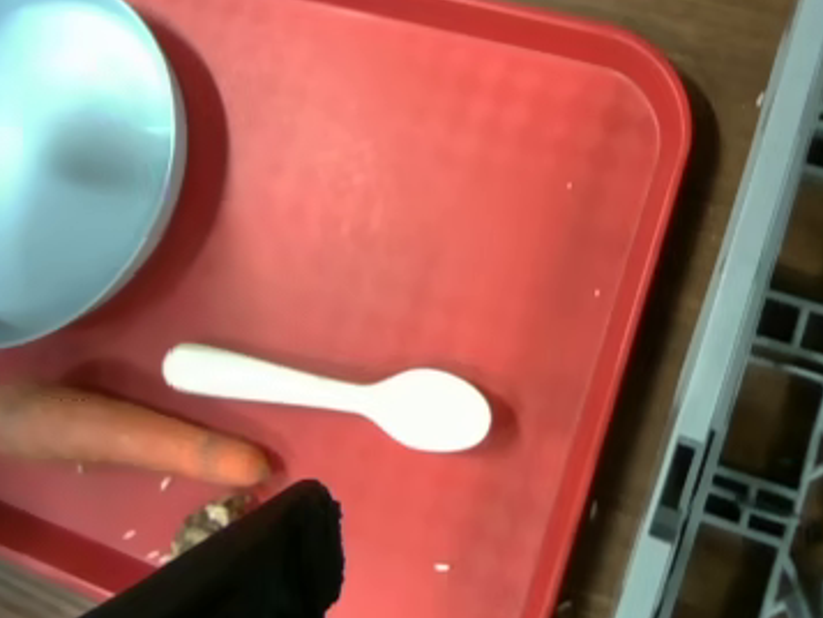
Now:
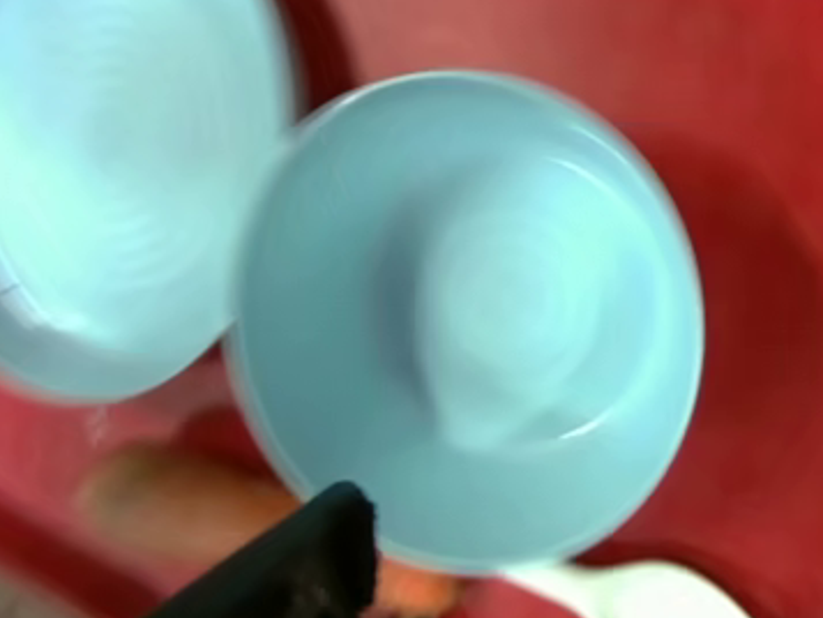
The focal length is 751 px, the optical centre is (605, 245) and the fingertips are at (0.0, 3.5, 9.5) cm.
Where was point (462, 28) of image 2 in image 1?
[298, 97]
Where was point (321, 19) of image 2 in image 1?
[206, 91]
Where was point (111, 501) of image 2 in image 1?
[3, 412]
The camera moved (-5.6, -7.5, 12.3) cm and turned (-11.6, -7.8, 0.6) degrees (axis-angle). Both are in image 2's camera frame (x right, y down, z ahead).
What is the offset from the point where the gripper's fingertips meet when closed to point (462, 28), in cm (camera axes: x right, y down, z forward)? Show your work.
In image 1: (298, 97)
Lens distortion: small
Without the rotation = (298, 97) rotated by (11.6, 7.8, -0.6) degrees = (395, -56)
Disparity in y = -56 - 28 = -84 px
Pixels from centre = -56 - 245 = -301 px
Depth = (focal length * move down - pixels from centre * move ahead) / disparity = (751 * (-7.5) - (-301) * 12.3) / (-84) = (-5632.5 - (-3702.3)) / (-84) = -1930.2 / (-84) = 23.0 cm
Right of the camera = (x - centre x) * depth / focal length = (462 - 605) * 23.0 / 751 = -4.4 cm
Down from the camera = (y - centre y) * depth / focal length = (28 - 245) * 23.0 / 751 = -6.6 cm
Offset = (right, down, depth) - fingertips = (-4.4, -6.6, 23.0) - (0.0, 3.5, 9.5) = (-4.4, -10.1, 13.5) cm
Between the fingers? no
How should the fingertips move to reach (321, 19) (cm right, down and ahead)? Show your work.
In image 1: (206, 91)
Lens distortion: small
Without the rotation = (206, 91) rotated by (11.6, 7.8, -0.6) degrees = (307, -58)
Disparity in y = -58 - 19 = -77 px
Pixels from centre = -58 - 245 = -303 px
Depth = (focal length * move down - pixels from centre * move ahead) / disparity = (751 * (-7.5) - (-303) * 12.3) / (-77) = (-5632.5 - (-3726.9)) / (-77) = -1905.6 / (-77) = 24.7 cm
Right of the camera = (x - centre x) * depth / focal length = (321 - 605) * 24.7 / 751 = -9.3 cm
Down from the camera = (y - centre y) * depth / focal length = (19 - 245) * 24.7 / 751 = -7.4 cm
Offset = (right, down, depth) - fingertips = (-9.3, -7.4, 24.7) - (0.0, 3.5, 9.5) = (-9.3, -10.9, 15.2) cm
Between the fingers? no
